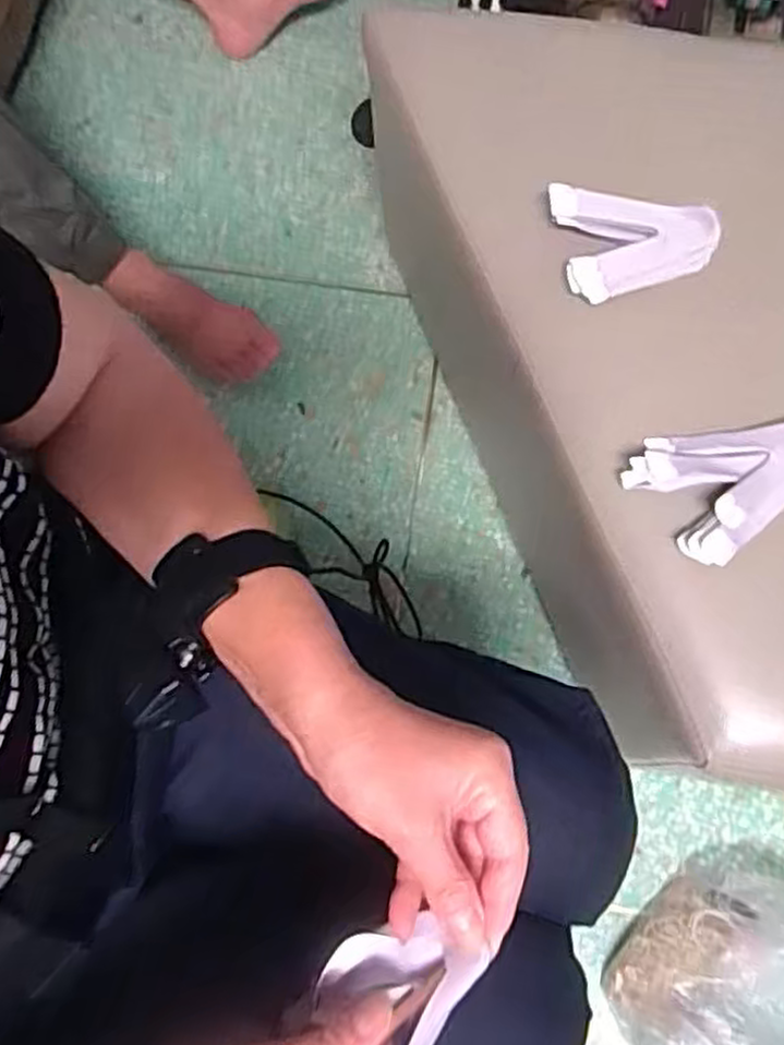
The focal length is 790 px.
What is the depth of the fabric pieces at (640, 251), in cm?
61.9
